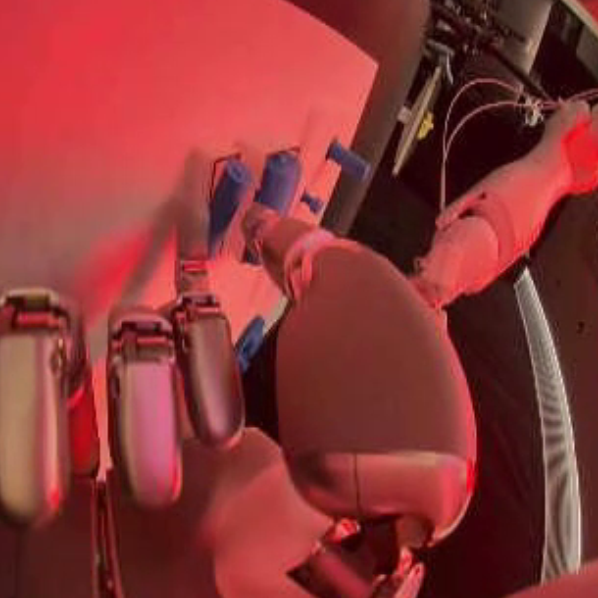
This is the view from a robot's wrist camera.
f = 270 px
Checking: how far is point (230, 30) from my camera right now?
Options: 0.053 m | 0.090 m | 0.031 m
0.090 m
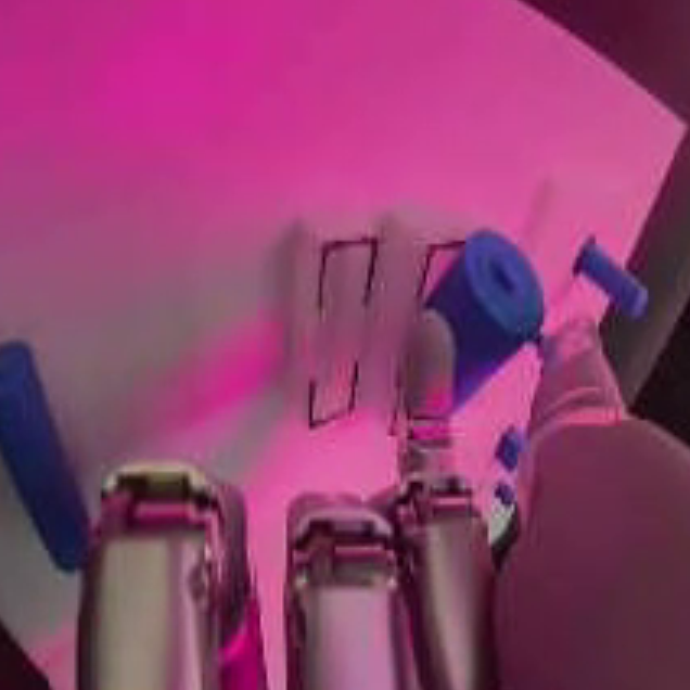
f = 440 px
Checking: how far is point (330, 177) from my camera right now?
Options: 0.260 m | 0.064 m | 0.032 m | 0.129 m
0.129 m
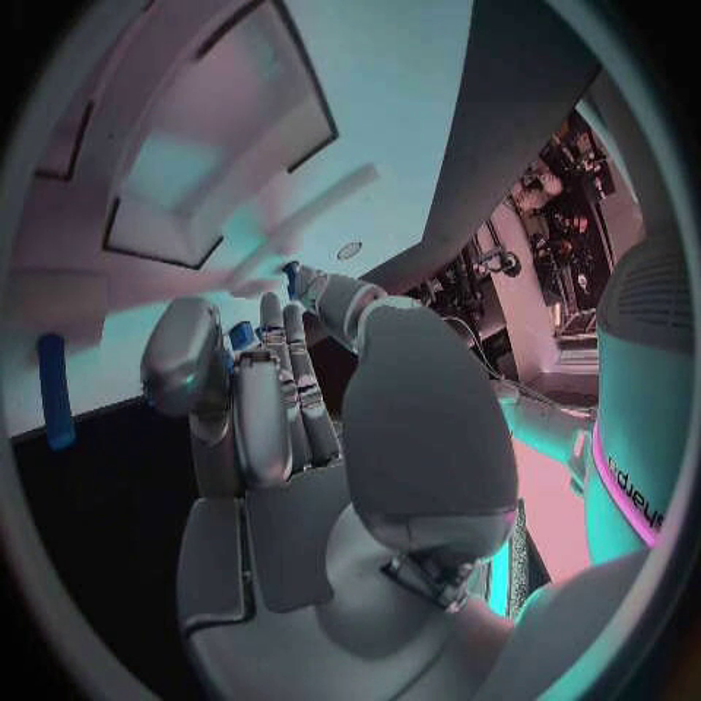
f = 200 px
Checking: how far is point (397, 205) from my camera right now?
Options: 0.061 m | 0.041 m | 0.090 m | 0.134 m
0.134 m
